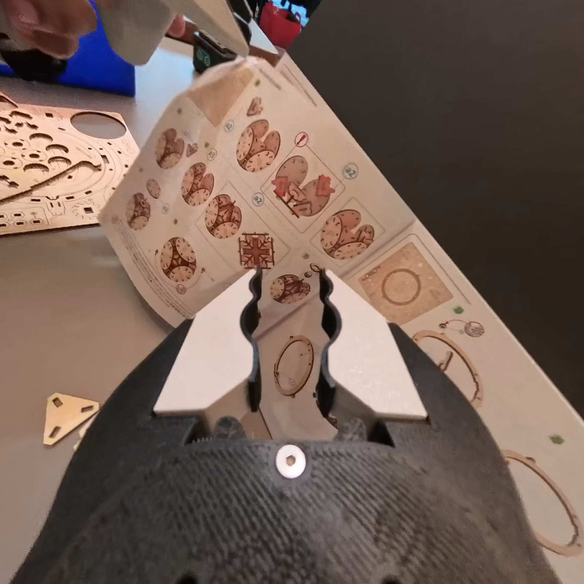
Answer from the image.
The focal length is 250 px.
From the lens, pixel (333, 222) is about 0.149 metres away.
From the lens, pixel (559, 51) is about 0.117 metres away.
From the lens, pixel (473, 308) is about 0.120 metres away.
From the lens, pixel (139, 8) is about 0.128 metres away.
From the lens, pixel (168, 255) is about 0.184 metres away.
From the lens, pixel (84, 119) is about 0.290 metres away.
